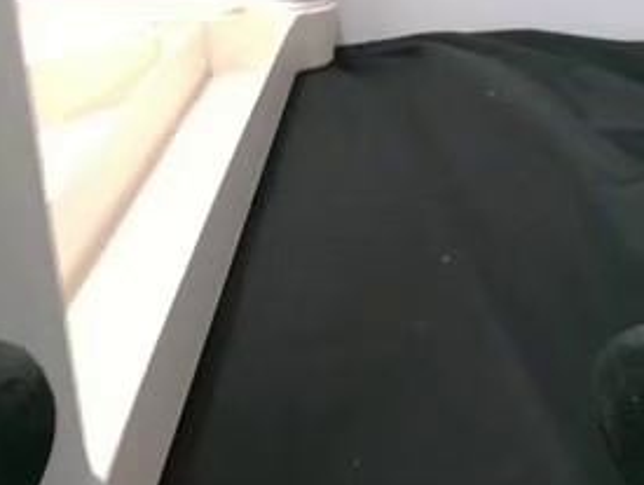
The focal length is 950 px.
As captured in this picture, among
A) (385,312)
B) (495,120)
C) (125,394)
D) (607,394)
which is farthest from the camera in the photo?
(495,120)

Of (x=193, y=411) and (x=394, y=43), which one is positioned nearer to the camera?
(x=193, y=411)

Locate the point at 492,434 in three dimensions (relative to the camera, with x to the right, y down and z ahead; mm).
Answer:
(39, 45, 223)

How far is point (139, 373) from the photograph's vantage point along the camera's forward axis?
205mm

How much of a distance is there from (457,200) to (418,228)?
31 millimetres

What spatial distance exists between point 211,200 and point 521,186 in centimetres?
13.2

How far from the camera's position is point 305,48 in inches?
20.19

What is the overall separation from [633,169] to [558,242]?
0.075 m

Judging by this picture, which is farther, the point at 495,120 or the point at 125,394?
the point at 495,120

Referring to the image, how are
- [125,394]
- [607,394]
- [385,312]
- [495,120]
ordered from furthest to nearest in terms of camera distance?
[495,120] > [385,312] > [125,394] > [607,394]

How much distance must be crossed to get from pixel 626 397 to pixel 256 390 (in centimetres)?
15.2

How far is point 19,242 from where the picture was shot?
0.105m

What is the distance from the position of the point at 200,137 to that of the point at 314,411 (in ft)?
0.680

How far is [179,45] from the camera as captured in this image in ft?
1.540

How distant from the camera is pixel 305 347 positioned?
0.259 metres

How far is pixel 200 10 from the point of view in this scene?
0.523m

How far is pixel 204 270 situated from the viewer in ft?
0.883

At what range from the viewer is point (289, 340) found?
0.857 feet

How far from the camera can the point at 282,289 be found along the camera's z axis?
292 mm

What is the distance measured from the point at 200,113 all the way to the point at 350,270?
0.171 meters

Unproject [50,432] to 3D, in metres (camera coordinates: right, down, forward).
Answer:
(-0.027, 0.019, 0.093)

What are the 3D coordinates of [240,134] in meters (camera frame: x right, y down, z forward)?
(-0.031, -0.040, 0.356)
